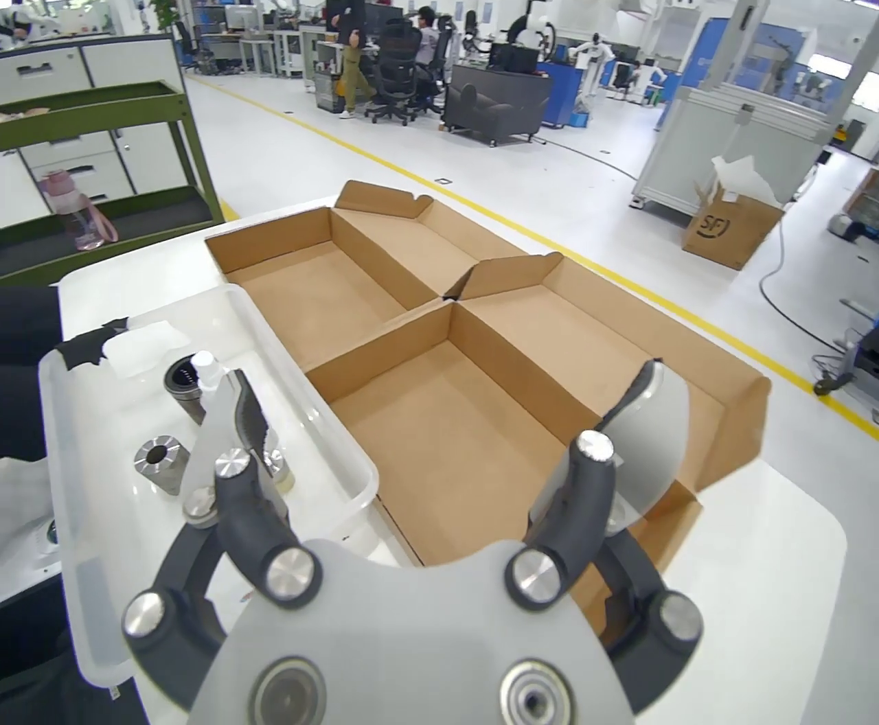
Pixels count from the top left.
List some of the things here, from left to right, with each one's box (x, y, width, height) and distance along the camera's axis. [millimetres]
1. white cabinet: [32, 150, 101, 53], 1337 mm
2. clear plastic bin: [39, 285, 339, 402], 278 mm
3. white cabinet: [82, 38, 102, 53], 1133 mm
4. white cabinet: [117, 124, 70, 70], 1417 mm
5. metal cylinder: [134, 435, 56, 61], 294 mm
6. metal cylinder: [163, 355, 42, 70], 328 mm
7. black office chair: [174, 21, 40, 52], 4289 mm
8. brown cardboard box: [207, 181, 318, 186], 539 mm
9. brown cardboard box: [307, 253, 463, 315], 392 mm
10. black office chair: [365, 19, 56, 107], 3144 mm
11. black office chair: [415, 23, 39, 92], 3302 mm
12. black office chair: [613, 64, 19, 36], 4944 mm
13. brown cardboard box: [683, 187, 101, 84], 1731 mm

